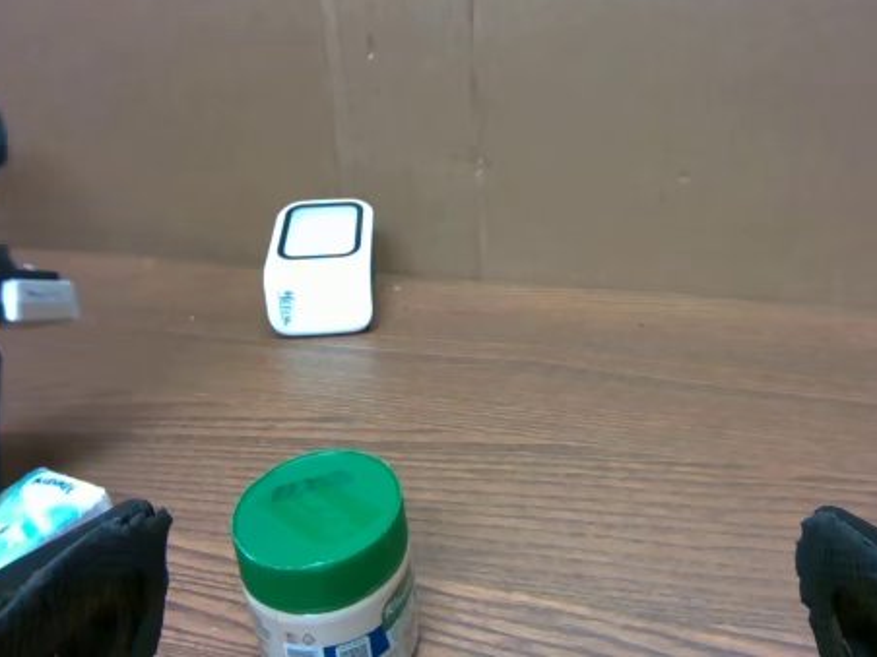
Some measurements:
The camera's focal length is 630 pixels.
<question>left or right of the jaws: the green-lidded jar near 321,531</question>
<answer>left</answer>
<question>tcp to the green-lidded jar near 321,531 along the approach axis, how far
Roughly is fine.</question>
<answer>0.11 m</answer>
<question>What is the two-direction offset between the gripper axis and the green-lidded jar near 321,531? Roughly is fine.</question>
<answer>left 0.07 m, down 0.10 m</answer>
